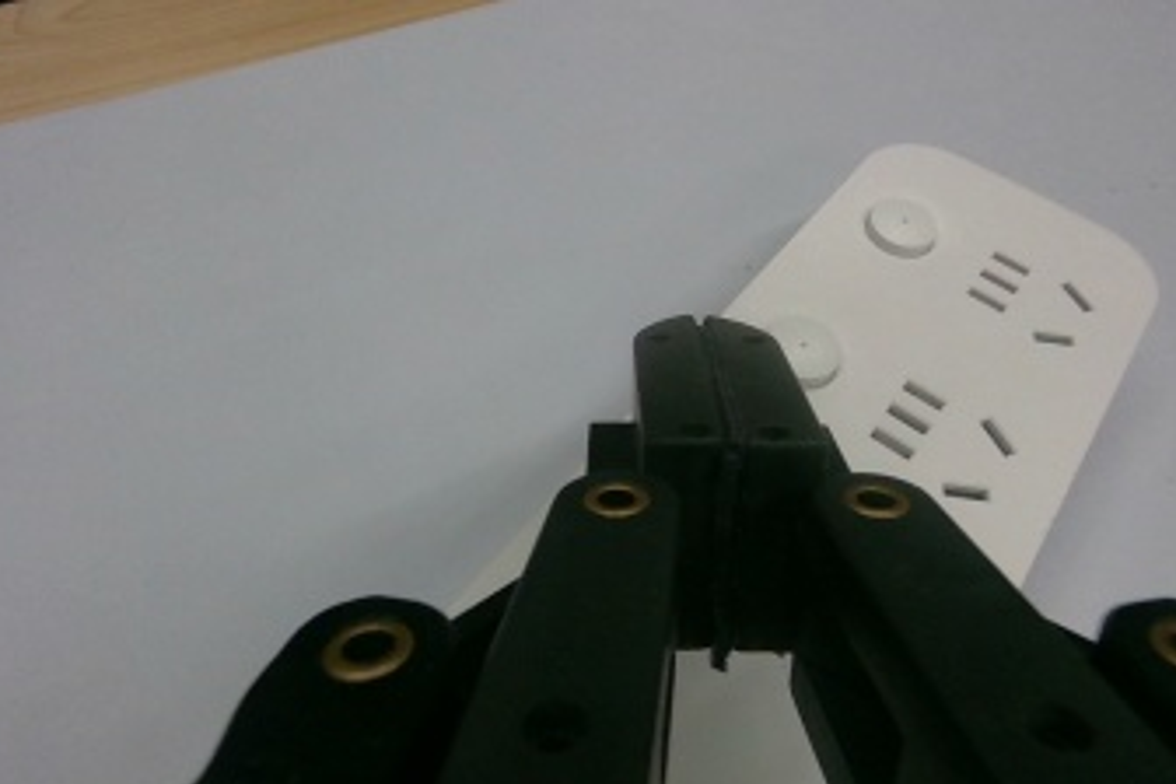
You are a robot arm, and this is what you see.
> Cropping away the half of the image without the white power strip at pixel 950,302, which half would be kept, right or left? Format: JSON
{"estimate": "right"}
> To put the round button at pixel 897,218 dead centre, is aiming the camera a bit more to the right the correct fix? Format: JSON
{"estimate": "yes"}
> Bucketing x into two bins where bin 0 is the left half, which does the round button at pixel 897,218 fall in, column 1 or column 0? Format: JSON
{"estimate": "column 1"}
